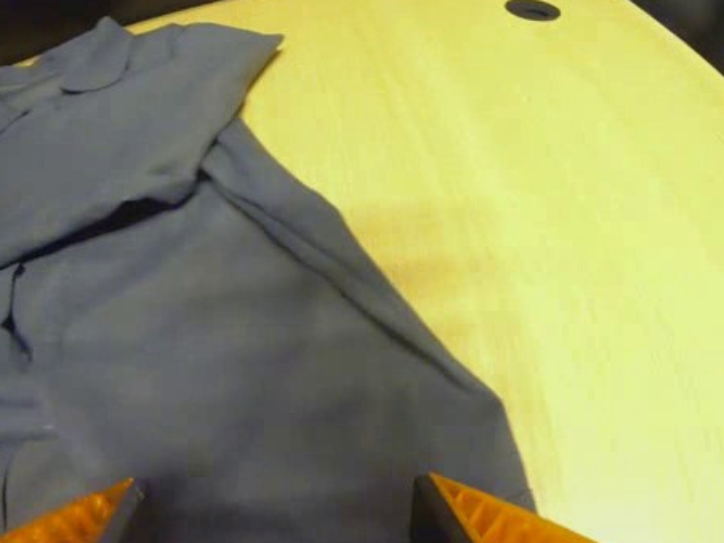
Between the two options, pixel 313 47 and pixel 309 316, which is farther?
pixel 313 47

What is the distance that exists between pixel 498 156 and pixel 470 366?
0.159 meters

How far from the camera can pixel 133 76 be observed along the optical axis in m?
0.393

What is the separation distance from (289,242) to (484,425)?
147mm

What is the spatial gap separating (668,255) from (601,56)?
23.2 cm

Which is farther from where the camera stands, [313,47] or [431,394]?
[313,47]

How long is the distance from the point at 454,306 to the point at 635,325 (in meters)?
0.098

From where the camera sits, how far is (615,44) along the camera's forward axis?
0.387 meters

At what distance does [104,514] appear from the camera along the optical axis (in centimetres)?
10.9

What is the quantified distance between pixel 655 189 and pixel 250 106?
30.3cm

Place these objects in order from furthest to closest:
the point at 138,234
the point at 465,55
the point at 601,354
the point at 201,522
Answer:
the point at 465,55 → the point at 138,234 → the point at 601,354 → the point at 201,522

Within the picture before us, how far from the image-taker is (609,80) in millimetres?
355

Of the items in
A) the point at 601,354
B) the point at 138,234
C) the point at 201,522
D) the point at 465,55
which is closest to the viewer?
the point at 201,522

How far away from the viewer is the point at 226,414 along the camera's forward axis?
0.732ft

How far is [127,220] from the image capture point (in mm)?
313

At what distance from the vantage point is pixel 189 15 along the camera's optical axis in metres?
0.495

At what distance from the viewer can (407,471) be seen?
0.202 m

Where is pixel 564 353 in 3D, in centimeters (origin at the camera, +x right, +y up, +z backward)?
(10.0, -4.4, -23.3)

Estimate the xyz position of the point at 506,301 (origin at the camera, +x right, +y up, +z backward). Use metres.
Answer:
(0.074, -0.017, -0.254)

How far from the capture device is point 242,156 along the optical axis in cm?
30.8

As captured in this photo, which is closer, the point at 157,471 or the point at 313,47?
the point at 157,471

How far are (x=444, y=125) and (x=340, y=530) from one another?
0.934ft

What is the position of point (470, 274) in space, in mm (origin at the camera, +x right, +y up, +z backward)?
(57, -2, -265)
